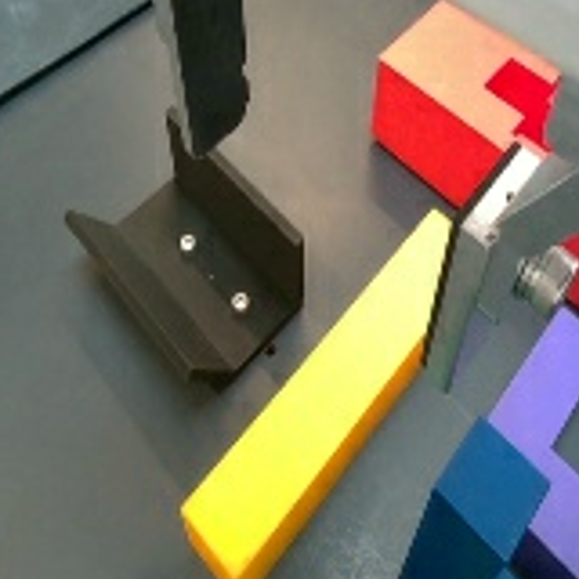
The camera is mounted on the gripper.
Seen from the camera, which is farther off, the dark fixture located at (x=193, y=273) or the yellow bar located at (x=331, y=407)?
The dark fixture.
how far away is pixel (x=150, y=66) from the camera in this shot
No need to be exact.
~47 cm.
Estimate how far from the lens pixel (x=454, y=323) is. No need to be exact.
~13 cm.
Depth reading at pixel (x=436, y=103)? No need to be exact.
~37 cm.
